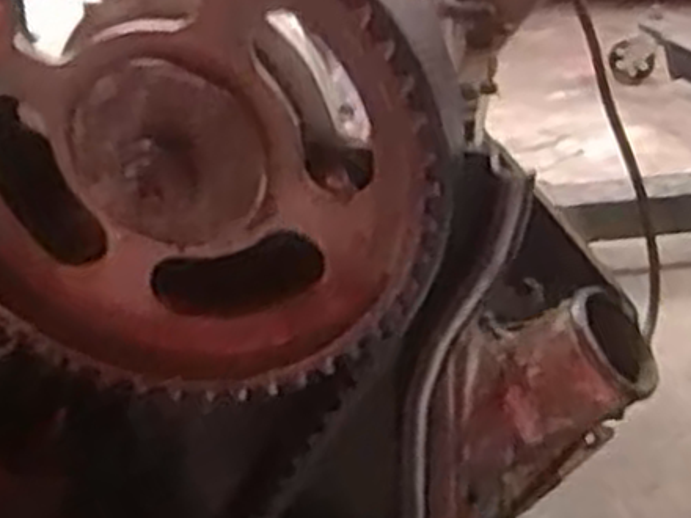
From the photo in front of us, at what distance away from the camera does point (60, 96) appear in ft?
0.821

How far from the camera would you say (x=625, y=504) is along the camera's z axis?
964 mm

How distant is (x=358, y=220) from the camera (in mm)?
255

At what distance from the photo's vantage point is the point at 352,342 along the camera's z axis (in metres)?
0.259

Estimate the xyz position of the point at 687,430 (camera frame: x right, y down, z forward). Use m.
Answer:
(0.318, 0.161, 1.040)

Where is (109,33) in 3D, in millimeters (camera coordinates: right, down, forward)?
(-47, -45, 247)

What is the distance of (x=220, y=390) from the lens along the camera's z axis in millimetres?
271

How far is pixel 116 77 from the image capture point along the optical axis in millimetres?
245

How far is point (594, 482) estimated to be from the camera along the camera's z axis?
98.9cm

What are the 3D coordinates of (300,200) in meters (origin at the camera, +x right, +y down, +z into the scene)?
(-0.009, -0.013, 0.255)

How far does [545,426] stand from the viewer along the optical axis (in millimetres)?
310

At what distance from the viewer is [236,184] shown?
251 mm
